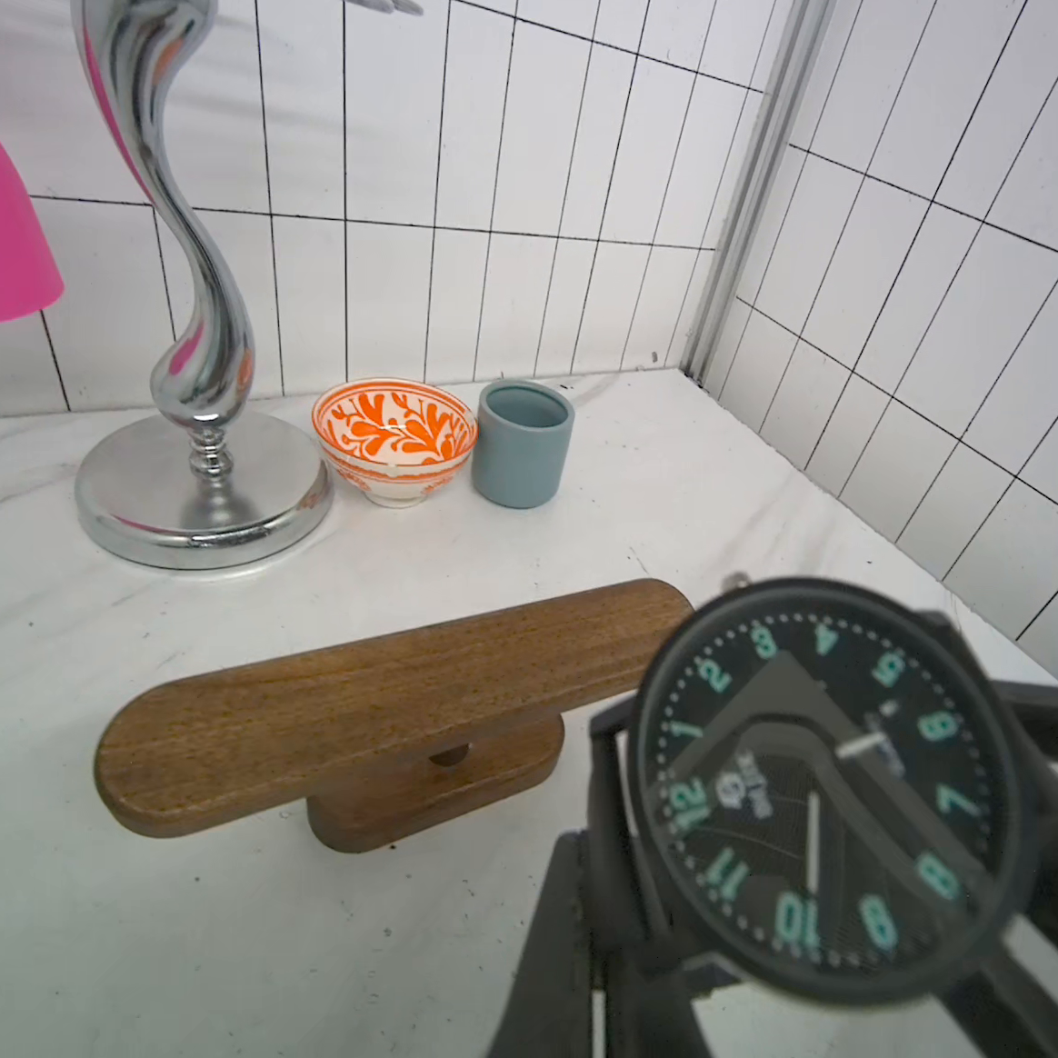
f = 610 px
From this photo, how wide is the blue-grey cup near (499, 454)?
approx. 6.7 cm

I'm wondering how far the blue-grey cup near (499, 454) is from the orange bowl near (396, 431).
approx. 9.2 cm

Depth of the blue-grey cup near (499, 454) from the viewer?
approx. 45.9 cm

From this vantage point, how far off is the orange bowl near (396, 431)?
approx. 48.6 cm

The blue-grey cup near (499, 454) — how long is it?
approx. 10.1 cm

